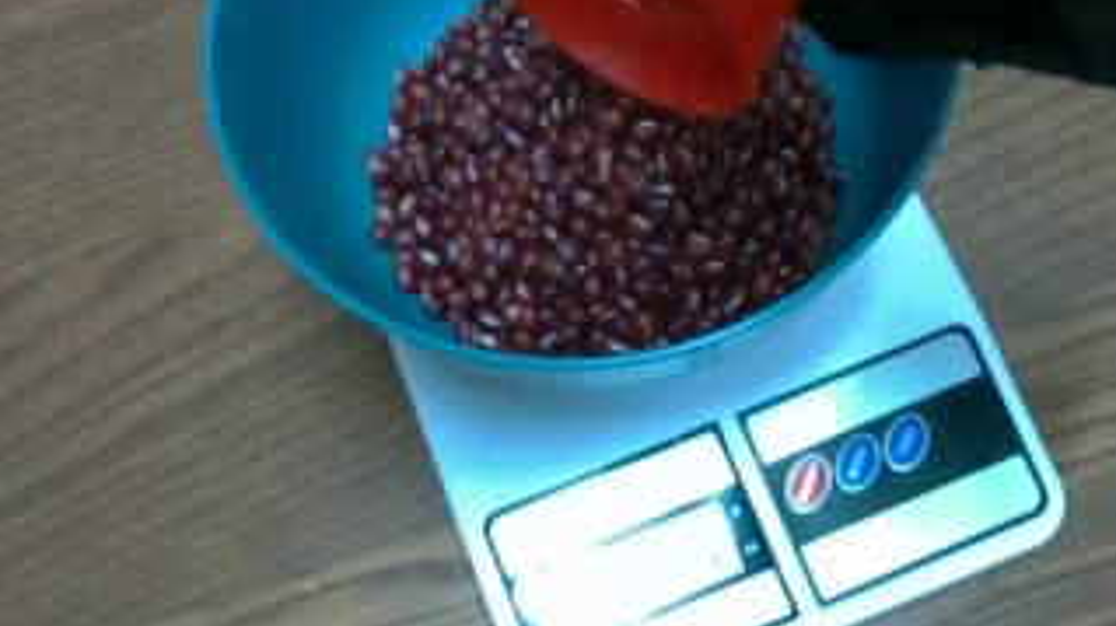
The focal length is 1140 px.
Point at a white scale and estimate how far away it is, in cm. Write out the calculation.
Position in the image: (718, 501)
Endpoints: (472, 548), (996, 343)
Size in the image = √((996 − 472)² + (548 − 343)²) = 563 px
Physical size ≈ 15.1 cm
Distance = focal length × physical size / size in the image = 1140 × 15.1 / 563 = 30.6 cm
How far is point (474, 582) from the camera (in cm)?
31.6
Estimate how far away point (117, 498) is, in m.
0.327
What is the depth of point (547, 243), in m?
0.279
